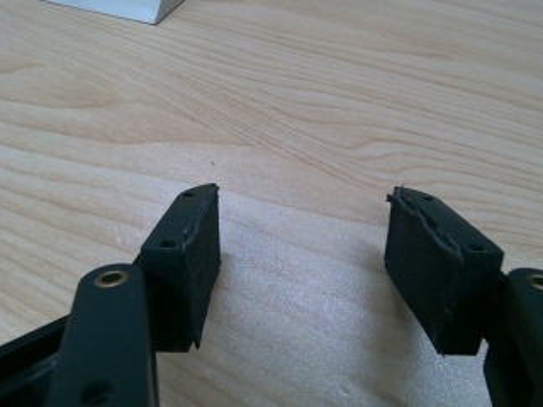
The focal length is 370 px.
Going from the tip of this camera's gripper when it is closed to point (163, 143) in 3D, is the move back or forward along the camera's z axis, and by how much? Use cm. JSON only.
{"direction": "forward", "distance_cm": 2.4}

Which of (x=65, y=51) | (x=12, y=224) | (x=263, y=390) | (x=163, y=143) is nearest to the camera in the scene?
(x=263, y=390)

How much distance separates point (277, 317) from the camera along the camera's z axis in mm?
98

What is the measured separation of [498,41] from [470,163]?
0.092 m

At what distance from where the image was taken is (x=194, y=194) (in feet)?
0.289

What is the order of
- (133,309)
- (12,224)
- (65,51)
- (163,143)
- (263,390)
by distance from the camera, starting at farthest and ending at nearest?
1. (65,51)
2. (163,143)
3. (12,224)
4. (263,390)
5. (133,309)

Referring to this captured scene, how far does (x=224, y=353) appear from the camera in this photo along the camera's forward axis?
9.3 centimetres

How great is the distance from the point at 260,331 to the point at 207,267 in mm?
26

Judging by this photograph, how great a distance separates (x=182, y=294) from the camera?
0.068 metres

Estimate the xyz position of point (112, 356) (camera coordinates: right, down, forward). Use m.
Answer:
(-0.021, 0.020, 0.048)

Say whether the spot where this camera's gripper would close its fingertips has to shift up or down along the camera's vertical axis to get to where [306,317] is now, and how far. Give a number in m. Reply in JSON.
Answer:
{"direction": "down", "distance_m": 0.024}

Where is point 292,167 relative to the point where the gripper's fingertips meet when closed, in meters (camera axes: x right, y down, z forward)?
(-0.002, -0.019, 0.018)

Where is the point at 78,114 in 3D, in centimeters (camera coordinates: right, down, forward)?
(-7.6, -3.5, 14.5)

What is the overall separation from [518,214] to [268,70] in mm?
112

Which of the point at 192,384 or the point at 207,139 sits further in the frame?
the point at 207,139

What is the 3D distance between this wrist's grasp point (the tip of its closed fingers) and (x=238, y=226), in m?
0.020

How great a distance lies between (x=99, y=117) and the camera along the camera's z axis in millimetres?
144

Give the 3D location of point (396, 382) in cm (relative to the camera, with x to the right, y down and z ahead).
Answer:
(3.0, 4.4, 8.9)

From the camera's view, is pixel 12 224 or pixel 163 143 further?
pixel 163 143

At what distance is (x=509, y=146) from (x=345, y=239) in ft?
0.259

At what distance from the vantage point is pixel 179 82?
158 millimetres

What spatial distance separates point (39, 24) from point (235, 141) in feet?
0.432

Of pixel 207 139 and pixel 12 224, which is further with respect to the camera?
pixel 207 139

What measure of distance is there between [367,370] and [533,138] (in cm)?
11.3

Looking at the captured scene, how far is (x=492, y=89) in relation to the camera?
0.519 feet

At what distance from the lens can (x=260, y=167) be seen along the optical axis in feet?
0.425

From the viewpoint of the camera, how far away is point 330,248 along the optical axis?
0.364 feet
